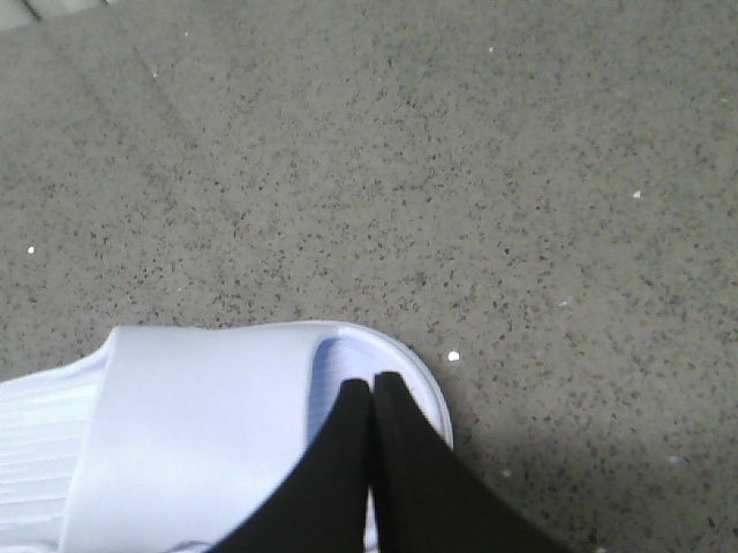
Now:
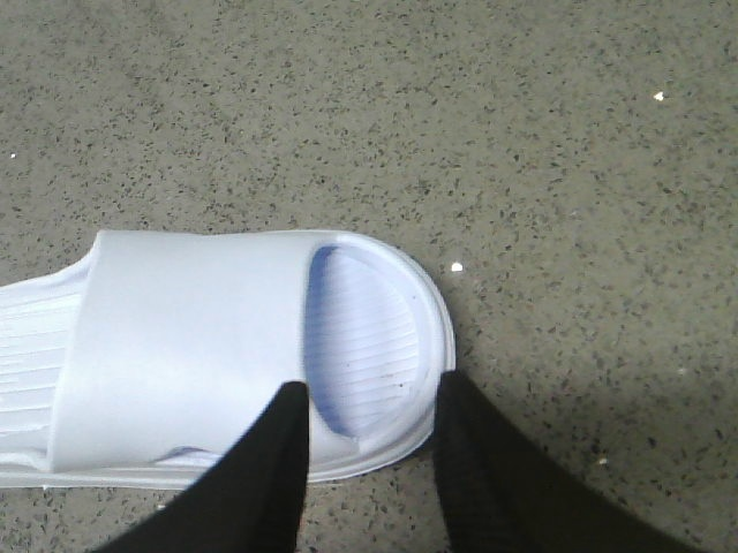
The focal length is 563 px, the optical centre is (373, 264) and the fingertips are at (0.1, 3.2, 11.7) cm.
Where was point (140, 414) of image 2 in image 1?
[149, 507]
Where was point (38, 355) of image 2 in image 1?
[52, 445]
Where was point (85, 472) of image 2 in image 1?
out of view
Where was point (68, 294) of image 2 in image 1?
[82, 385]
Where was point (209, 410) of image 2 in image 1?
[215, 504]
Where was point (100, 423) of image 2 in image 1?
[111, 515]
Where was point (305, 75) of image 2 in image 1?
[309, 174]
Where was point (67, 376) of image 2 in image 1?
[82, 466]
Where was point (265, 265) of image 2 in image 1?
[271, 359]
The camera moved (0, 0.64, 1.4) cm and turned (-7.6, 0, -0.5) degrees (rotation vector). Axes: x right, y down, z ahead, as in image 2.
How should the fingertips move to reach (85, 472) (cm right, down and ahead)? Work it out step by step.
Match in image 1: out of view, so can't triangulate
Depth ≈ 18.6 cm
Right of the camera = (x − centre x) × depth ÷ focal length = (85 − 373) × 18.6 ÷ 563 = -9.5 cm
Down from the camera = (y − centre y) × depth ÷ focal length = (472 − 264) × 18.6 ÷ 563 = 6.9 cm
Offset = (right, down, depth) − fingertips = (-9.5, 6.9, 18.6) − (0.1, 3.2, 11.7) = (-9.6, 3.7, 6.9) cm
Between the fingers? no
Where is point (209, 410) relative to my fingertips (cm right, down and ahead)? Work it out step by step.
Match in image 1: (215, 504)
Lens distortion: small, but the shift is too small to rely on once the turn is undone
Depth ≈ 17.9 cm
Right of the camera = (x − centre x) × depth ÷ focal length = (209 − 373) × 17.9 ÷ 563 = -5.2 cm
Down from the camera = (y − centre y) × depth ÷ focal length = (410 − 264) × 17.9 ÷ 563 = 4.6 cm
Offset = (right, down, depth) − fingertips = (-5.2, 4.6, 17.9) − (0.1, 3.2, 11.7) = (-5.3, 1.4, 6.2) cm
Between the fingers? no
